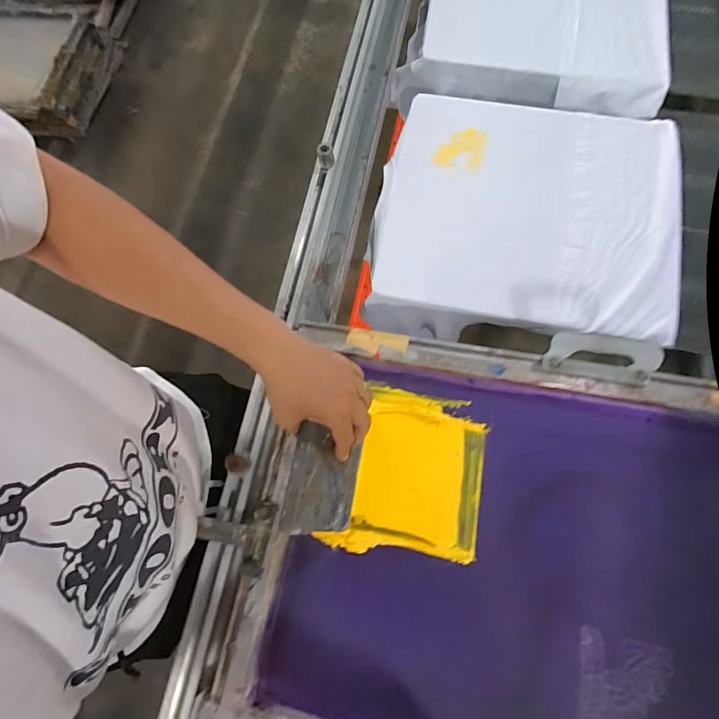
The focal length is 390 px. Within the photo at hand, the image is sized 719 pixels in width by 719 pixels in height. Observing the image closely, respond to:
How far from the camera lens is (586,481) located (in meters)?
0.463

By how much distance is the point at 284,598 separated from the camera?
48.1 centimetres

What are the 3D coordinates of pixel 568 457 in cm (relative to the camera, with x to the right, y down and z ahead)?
(25.7, 12.1, 47.6)

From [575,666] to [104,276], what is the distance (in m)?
0.606

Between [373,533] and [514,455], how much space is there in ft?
0.662

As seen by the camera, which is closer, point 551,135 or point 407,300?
point 407,300

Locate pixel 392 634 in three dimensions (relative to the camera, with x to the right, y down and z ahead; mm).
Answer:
(39, 333, 469)

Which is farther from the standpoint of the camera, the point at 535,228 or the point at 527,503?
the point at 535,228

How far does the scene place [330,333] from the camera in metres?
0.545

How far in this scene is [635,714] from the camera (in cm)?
39.5

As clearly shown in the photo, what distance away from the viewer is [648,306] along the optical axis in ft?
1.846

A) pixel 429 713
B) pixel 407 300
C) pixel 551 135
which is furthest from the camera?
pixel 551 135

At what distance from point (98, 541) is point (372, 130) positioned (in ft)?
2.272

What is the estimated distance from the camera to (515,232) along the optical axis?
62.4 cm

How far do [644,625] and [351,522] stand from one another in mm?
334

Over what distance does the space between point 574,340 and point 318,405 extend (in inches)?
12.68

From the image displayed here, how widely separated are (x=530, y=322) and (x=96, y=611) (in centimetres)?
58.6

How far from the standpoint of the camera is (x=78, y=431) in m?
0.278

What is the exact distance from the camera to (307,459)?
0.400 meters

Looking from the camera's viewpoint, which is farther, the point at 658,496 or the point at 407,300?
the point at 407,300

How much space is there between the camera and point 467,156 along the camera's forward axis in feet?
2.197

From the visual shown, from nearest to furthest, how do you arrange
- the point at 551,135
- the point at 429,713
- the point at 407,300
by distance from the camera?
1. the point at 429,713
2. the point at 407,300
3. the point at 551,135

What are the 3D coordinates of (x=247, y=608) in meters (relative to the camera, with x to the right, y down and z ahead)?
(-0.131, 0.291, 0.453)
